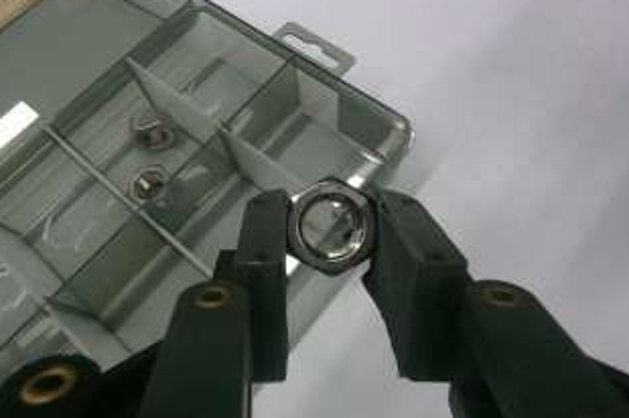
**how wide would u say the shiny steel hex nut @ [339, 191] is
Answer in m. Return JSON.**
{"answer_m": 0.018}

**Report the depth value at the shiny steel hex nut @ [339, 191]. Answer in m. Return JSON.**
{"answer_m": 0.089}

